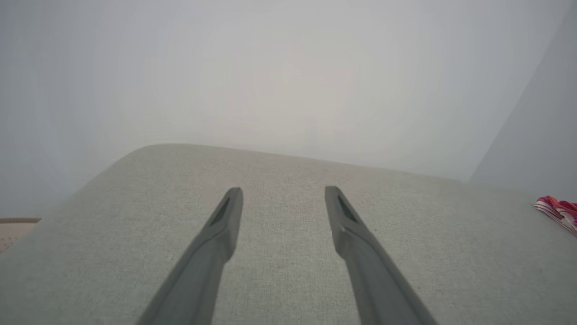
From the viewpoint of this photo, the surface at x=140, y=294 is 18.8 cm away.
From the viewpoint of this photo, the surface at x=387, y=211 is 29.5 cm away.
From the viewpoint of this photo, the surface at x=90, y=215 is 25.7 cm away.
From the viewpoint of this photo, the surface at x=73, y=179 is 66.4 cm away.
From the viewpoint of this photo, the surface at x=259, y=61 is 52.1 cm away.
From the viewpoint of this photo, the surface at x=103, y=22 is 46.1 cm away.
